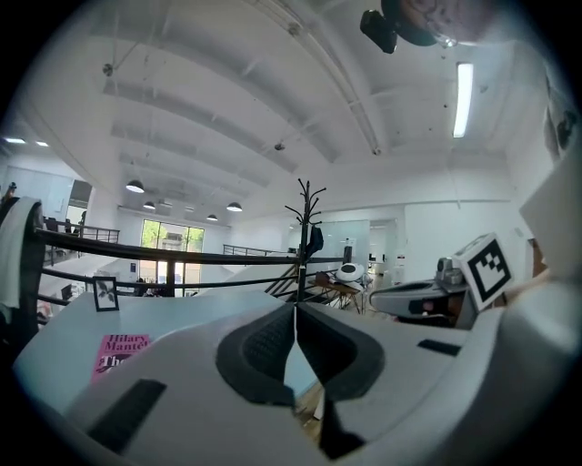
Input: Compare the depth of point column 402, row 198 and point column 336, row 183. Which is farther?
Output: Point column 336, row 183
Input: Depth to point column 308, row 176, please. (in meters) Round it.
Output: 4.0 m
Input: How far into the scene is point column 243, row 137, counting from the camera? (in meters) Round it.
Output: 3.0 m
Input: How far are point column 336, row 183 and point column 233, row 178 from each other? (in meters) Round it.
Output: 3.6 m
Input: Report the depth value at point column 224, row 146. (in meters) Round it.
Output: 3.2 m
